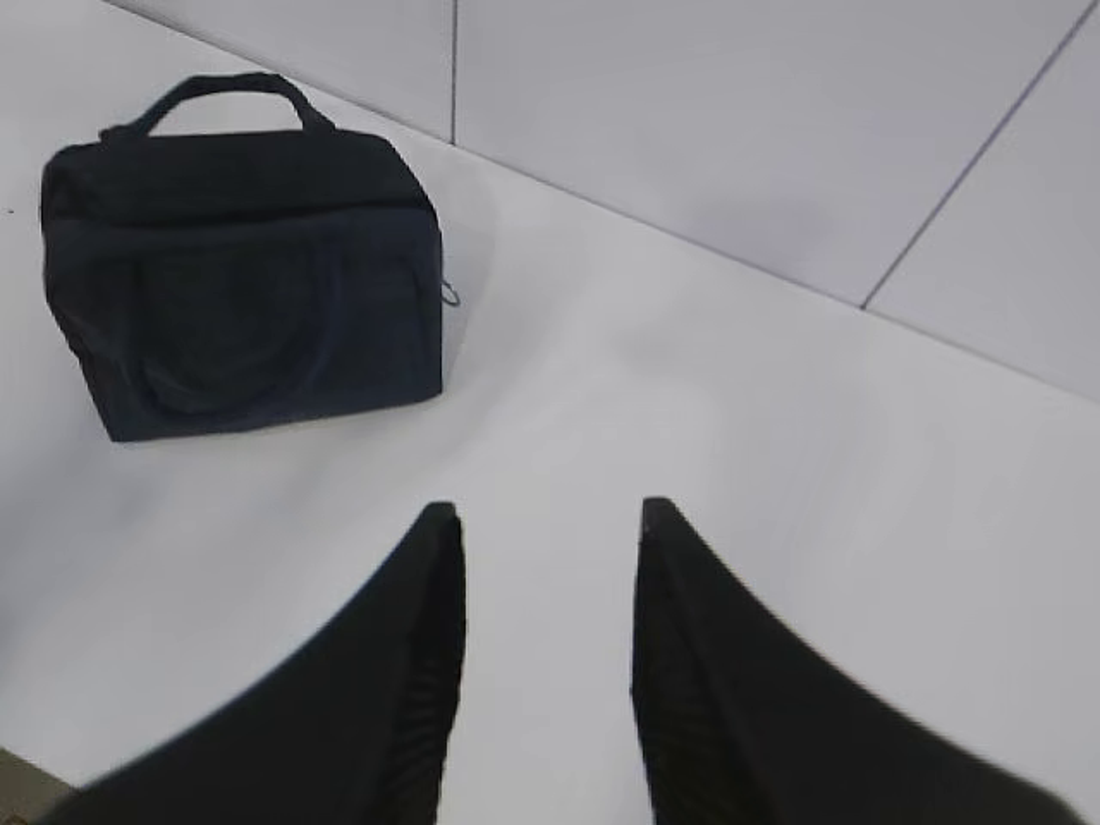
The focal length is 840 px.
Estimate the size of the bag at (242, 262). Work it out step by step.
True span: about 24.2 cm
Opposite edges: (212, 77), (269, 423)
Span in pixels = sqrt((269 - 212)^2 + (423 - 77)^2) = 351 px
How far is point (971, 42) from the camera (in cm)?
52.7
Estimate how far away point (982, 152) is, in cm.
58.0
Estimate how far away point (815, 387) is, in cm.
69.8
